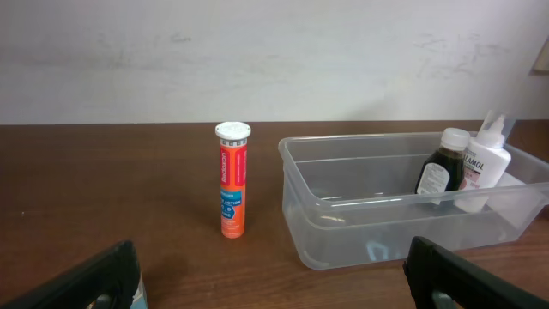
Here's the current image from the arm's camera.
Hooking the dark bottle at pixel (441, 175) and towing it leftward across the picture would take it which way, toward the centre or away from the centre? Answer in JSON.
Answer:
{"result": "toward the centre"}
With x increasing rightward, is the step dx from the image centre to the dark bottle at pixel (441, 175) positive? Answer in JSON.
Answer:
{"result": "yes"}
